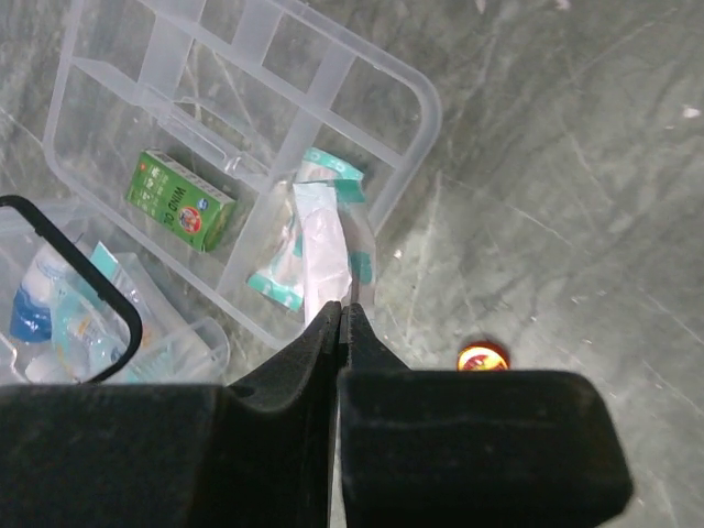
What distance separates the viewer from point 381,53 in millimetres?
202

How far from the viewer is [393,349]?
0.778 ft

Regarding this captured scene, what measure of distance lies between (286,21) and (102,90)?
13.6 centimetres

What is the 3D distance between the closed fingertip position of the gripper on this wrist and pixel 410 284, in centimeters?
8.1

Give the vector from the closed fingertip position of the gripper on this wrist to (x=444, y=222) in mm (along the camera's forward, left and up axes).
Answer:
(61, -44, 35)

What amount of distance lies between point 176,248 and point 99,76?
109 mm

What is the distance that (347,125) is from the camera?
0.710 feet

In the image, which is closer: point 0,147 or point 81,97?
point 81,97

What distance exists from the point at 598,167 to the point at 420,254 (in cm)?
8.8

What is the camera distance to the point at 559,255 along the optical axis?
19.5 cm

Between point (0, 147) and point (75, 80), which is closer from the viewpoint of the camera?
point (75, 80)

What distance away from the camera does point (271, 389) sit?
0.078m

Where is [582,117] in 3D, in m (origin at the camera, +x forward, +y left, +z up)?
(0.179, -0.093, 0.060)

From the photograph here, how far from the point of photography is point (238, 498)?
42 millimetres

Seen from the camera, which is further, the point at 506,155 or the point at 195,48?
the point at 195,48

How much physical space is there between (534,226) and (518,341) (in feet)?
0.188

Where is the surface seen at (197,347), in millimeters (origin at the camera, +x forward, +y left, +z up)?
(273, 103, -55)

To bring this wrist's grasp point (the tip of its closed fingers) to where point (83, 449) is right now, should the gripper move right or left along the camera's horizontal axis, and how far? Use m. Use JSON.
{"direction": "left", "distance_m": 0.017}

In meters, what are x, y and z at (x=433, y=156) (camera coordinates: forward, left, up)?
(0.205, -0.035, 0.049)

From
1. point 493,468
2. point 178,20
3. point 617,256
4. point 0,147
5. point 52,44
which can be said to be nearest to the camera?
point 493,468

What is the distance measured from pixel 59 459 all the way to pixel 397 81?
0.202 meters

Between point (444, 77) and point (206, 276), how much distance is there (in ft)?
0.598

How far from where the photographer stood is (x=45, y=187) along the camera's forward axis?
0.308 meters

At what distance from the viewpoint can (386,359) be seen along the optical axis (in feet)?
0.313

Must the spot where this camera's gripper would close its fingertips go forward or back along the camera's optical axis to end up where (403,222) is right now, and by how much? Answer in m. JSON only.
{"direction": "forward", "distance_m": 0.069}

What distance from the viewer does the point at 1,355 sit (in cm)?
36.6

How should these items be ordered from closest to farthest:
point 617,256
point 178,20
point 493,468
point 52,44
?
1. point 493,468
2. point 617,256
3. point 178,20
4. point 52,44
